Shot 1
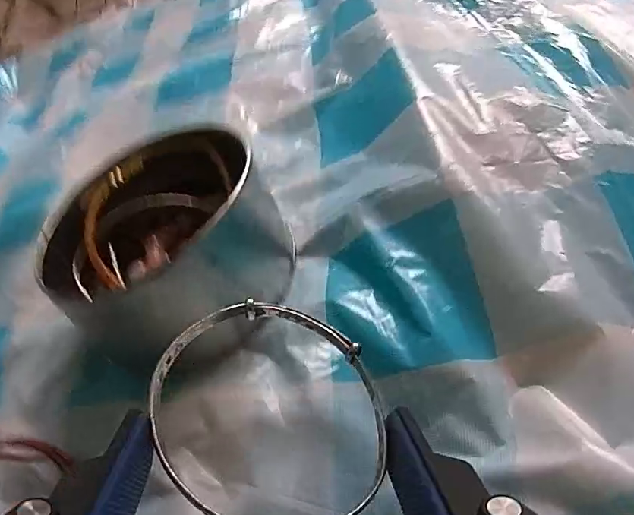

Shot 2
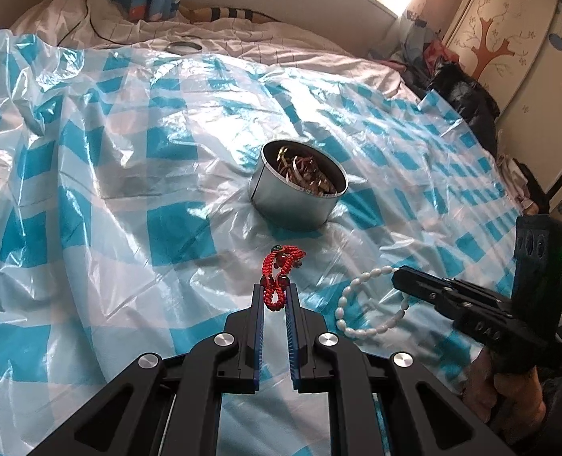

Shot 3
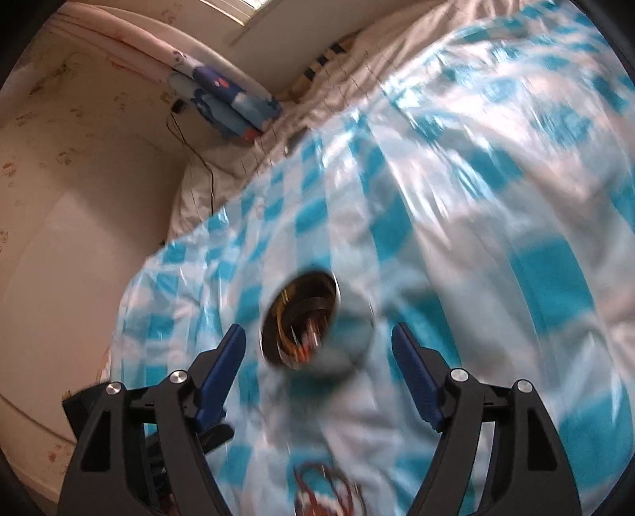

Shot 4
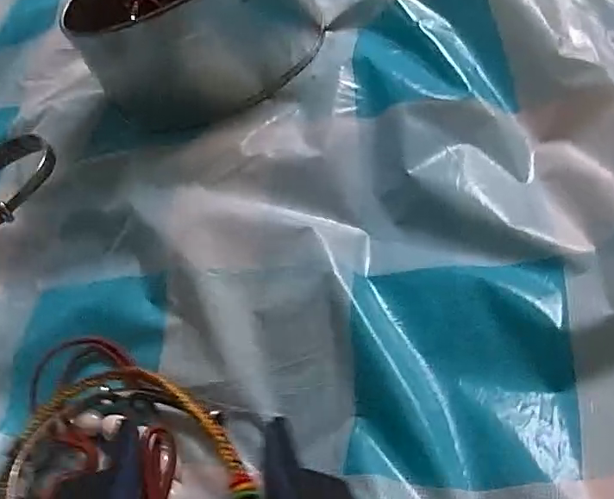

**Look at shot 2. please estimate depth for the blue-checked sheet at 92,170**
The camera's distance to the blue-checked sheet at 92,170 comes out to 0.181 metres.

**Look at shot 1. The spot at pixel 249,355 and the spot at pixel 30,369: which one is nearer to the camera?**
Comparing how far the spot at pixel 249,355 and the spot at pixel 30,369 are from the camera, the nearer is the spot at pixel 249,355.

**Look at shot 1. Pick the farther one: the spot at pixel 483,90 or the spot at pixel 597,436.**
Comparing how far the spot at pixel 483,90 and the spot at pixel 597,436 are from the camera, the farther is the spot at pixel 483,90.

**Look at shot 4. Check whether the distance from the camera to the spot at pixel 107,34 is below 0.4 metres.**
yes

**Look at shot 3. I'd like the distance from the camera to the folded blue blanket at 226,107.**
The folded blue blanket at 226,107 is at a depth of 0.673 metres.

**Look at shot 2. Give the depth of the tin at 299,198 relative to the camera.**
Looking through the camera, the tin at 299,198 is about 0.223 metres away.

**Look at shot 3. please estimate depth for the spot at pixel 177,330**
The z-distance from the camera to the spot at pixel 177,330 is 0.411 metres.

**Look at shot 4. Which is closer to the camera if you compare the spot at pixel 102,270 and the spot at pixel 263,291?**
Out of the spot at pixel 102,270 and the spot at pixel 263,291, closest to the camera is the spot at pixel 263,291.

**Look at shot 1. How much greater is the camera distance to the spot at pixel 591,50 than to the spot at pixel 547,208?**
The front-to-back separation from the spot at pixel 547,208 back to the spot at pixel 591,50 is 0.046 metres.

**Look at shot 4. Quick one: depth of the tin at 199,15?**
The depth of the tin at 199,15 is 0.157 metres.

